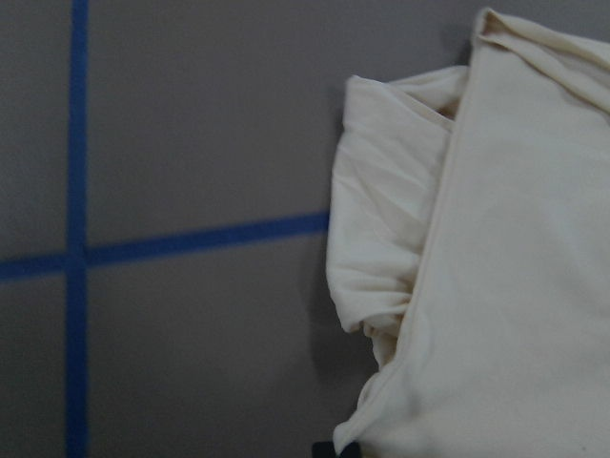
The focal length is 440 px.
**Can you tell me whether point <393, 164> or point <335, 417> is closer to the camera?**
point <335, 417>

**What depth does the camera see point <384, 127> at? No need to be exact.**
~24 cm

**Can you tell how far point <169, 52> is from the camera? No need to be exact.**
~26 cm

**what is distance of point <103, 56> to the camera
No need to be exact.**
~26 cm

**Find the distance between point <393, 164> and point <103, 56>. No need to be exact.**
~18 cm

**How far is point <499, 166> from where the picture was taken? No need to be exact.**
~23 cm

**I'm wondering how far point <169, 52> is from point <373, 263>. No need to be exact.**
~17 cm

**For this image, determine the depth of point <373, 263>. No need to be exact.**
~20 cm

